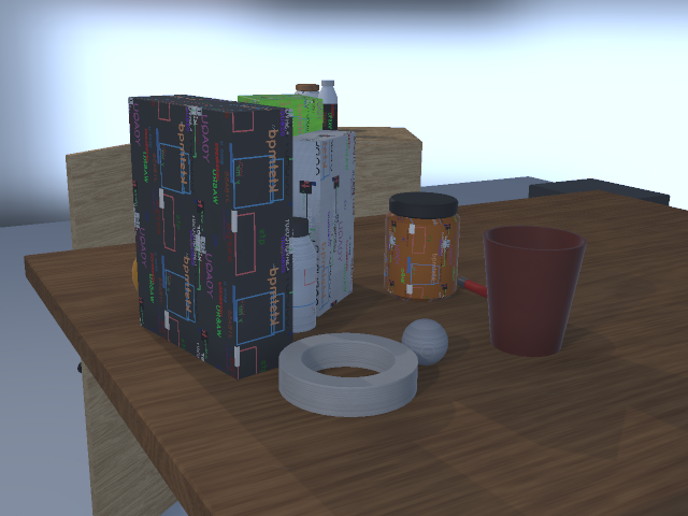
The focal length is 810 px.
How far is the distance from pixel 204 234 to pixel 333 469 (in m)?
0.23

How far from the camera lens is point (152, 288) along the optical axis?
29.50 inches

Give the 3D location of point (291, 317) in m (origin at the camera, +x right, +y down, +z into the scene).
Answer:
(-0.044, 0.050, 0.688)

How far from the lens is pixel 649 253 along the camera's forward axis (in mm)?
1071

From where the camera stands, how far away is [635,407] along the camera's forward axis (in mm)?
627

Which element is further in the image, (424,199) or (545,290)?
(424,199)

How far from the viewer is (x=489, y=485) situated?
0.52 m

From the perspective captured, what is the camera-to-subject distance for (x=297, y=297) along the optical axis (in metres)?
0.76

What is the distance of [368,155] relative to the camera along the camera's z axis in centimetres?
181.6

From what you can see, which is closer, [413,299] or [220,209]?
[220,209]

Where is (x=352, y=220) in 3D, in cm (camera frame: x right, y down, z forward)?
(0.9, -3.9, 86.4)

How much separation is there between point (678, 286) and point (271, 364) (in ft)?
1.68

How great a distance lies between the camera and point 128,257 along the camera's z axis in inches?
39.75

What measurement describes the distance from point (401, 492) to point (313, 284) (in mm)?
296

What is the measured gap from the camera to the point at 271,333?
677 mm

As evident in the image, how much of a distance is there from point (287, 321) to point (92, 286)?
0.31 metres
